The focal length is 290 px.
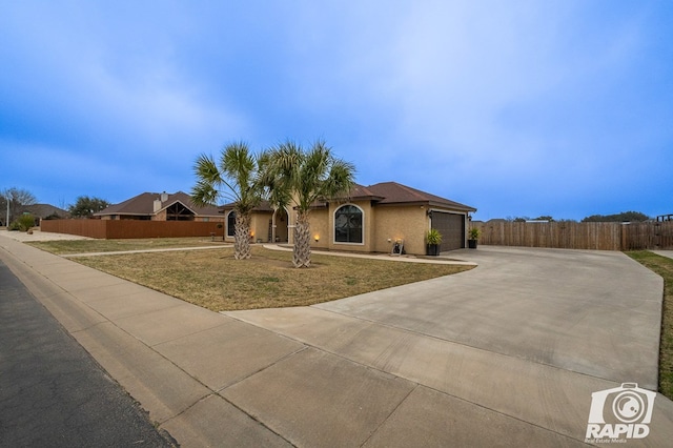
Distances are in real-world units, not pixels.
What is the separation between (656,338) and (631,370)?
5.29 ft

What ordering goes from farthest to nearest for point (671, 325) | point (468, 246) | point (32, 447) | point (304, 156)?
point (468, 246) → point (304, 156) → point (671, 325) → point (32, 447)

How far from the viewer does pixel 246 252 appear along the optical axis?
13.0m

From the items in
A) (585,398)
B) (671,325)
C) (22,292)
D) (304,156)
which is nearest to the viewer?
(585,398)

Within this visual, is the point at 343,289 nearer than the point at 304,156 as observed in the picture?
Yes

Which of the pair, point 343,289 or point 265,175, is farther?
point 265,175

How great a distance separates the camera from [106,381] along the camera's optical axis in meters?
3.11

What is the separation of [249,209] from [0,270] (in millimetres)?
8654

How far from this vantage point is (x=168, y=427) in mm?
2375

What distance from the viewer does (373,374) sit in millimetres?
3107

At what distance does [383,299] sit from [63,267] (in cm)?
1134

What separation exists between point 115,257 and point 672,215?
1217 inches

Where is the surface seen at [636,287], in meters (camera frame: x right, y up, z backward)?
(7.71, -1.63, -7.49)

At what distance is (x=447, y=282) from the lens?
26.7 ft

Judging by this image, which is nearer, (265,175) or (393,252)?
(265,175)

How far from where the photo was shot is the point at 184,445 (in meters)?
2.19

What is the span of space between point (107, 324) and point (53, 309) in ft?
6.73

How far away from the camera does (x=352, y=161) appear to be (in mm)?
11367

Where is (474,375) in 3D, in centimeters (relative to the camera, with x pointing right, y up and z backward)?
(147, -161, -310)

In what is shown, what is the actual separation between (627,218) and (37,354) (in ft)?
174

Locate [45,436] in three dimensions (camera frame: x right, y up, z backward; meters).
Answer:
(-2.25, -1.65, -2.26)

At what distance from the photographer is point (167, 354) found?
11.9ft

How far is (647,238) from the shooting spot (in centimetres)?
1800
